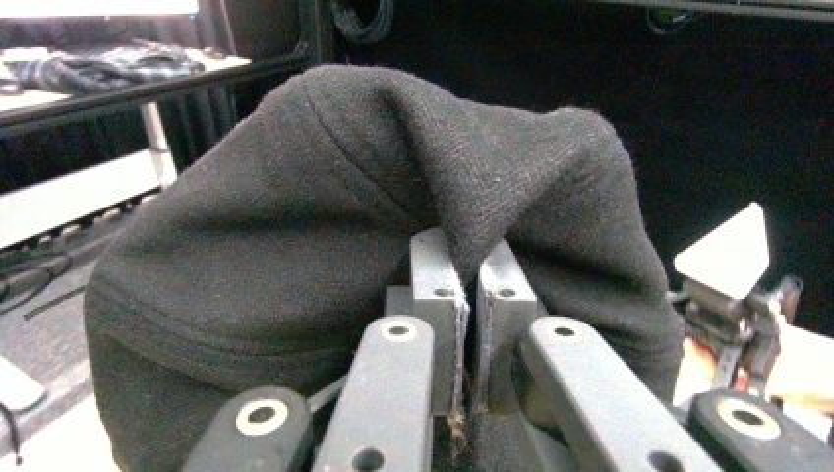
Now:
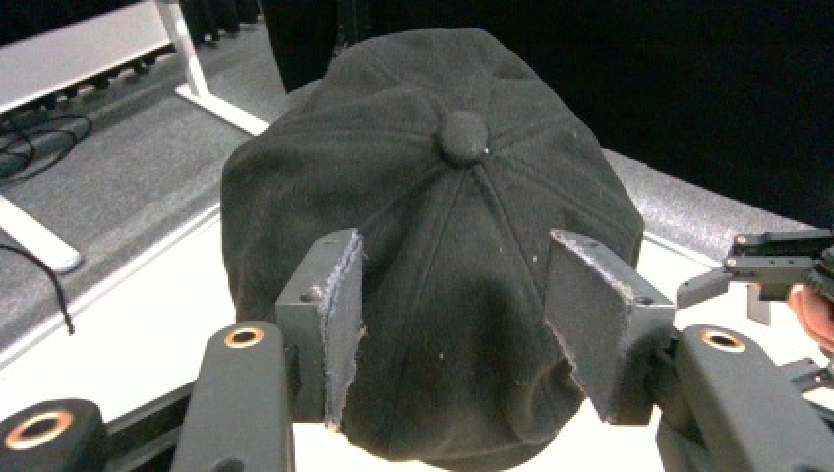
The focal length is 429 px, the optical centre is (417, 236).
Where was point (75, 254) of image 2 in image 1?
[39, 389]
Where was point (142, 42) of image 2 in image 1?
[131, 186]
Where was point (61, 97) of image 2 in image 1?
[45, 237]
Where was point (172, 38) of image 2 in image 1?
[159, 179]
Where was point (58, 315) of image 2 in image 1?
[9, 455]
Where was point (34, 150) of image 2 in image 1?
[9, 288]
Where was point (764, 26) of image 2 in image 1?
[656, 149]
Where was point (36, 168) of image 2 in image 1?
[7, 305]
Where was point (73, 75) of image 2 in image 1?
[61, 217]
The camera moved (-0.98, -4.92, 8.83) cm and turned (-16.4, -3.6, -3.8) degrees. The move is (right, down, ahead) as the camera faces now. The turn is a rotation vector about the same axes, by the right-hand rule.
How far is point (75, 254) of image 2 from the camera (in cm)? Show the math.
In image 1: (39, 389)
Lens distortion: small
With the camera's turn undone = (39, 389) rotated by (16.4, 3.6, 3.8) degrees = (96, 234)
Parallax in x = 96 - 75 = 21 px
Pixels from centre = 96 - 417 = -321 px
Depth = (focal length × move right - pixels from centre × move ahead) / parallax = (429 × (-0.98) - (-321) × 8.83) / 21 = (-420.42 - (-2834.43)) / 21 = 2414.01 / 21 = 115.0 cm
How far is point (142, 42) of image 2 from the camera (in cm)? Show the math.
In image 1: (131, 186)
Lens distortion: small
With the camera's turn undone = (131, 186) rotated by (16.4, 3.6, 3.8) degrees = (155, 39)
Parallax in x = 155 - 142 = 13 px
Pixels from centre = 155 - 417 = -262 px
Depth = (focal length × move right - pixels from centre × move ahead) / parallax = (429 × (-0.98) - (-262) × 8.83) / 13 = (-420.42 - (-2313.46)) / 13 = 1893.04 / 13 = 145.6 cm
